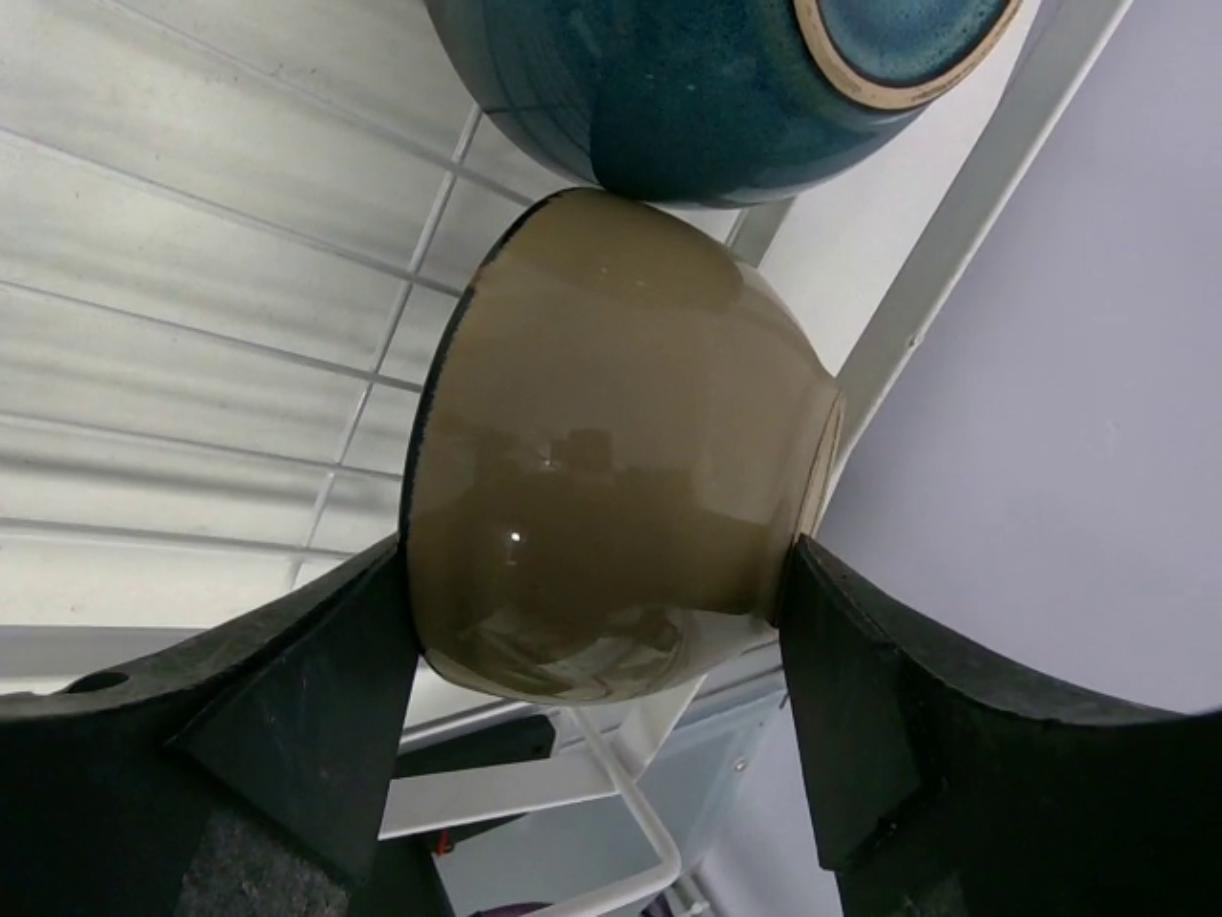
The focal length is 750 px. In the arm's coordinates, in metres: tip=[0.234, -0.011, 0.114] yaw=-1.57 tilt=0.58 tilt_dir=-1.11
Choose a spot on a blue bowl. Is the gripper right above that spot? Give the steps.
Blue bowl: pixel (715, 104)
Going straight down, the gripper lands at: (598, 548)
Gap right in the picture: about 0.030 m
Gap up in the picture: about 0.077 m
Picture right, in the arm's axes = (cos(yaw), sin(yaw)) = (cos(-1.57), sin(-1.57)) = (0.001, -1.000)
Picture up, in the arm's axes = (-sin(yaw), cos(yaw)) = (1.000, 0.001)
Move = gap right * picture right + gap up * picture up = 0.030 * (0.001, -1.000) + 0.077 * (1.000, 0.001) = (0.077, -0.030) m
Goal = tip + move = (0.234, -0.011) + (0.077, -0.030) = (0.311, -0.041) m
Distance to move = sqrt(0.077^2 + (-0.030)^2) = 0.083 m
Lined up (within 0.02 m)? 0.083 >= 0.02, so no
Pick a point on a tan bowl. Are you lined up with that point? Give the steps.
Tan bowl: pixel (621, 449)
Going straight down, the gripper lands at: (598, 548)
Gap right in the picture: about -0.002 m
Gap up in the picture: about 0.034 m
Picture right, in the arm's axes = (cos(yaw), sin(yaw)) = (cos(-1.57), sin(-1.57)) = (0.001, -1.000)
Picture up, in the arm's axes = (-sin(yaw), cos(yaw)) = (1.000, 0.001)
Move = gap right * picture right + gap up * picture up = -0.002 * (0.001, -1.000) + 0.034 * (1.000, 0.001) = (0.034, 0.002) m
Goal = tip + move = (0.234, -0.011) + (0.034, 0.002) = (0.268, -0.009) m
Distance to move = sqrt(0.034^2 + 0.002^2) = 0.034 m
Lined up (within 0.02 m)? 0.034 >= 0.02, so no
